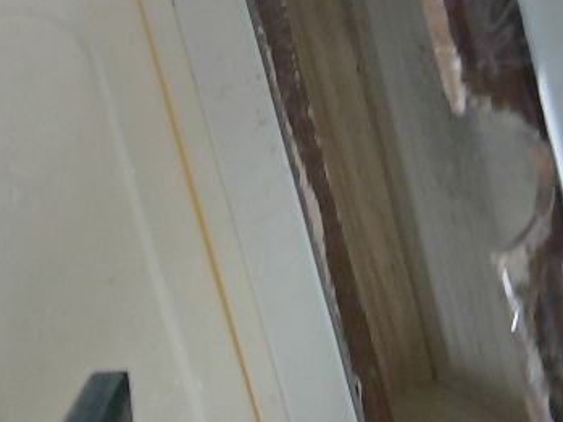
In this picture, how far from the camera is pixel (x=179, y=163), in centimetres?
29.0
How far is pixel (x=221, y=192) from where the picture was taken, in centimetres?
29.4
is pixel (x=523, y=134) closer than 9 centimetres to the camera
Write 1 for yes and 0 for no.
0
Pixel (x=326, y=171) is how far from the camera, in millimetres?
295
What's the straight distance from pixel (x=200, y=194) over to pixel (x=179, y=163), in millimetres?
14
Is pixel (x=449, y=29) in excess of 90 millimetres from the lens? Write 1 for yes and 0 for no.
1
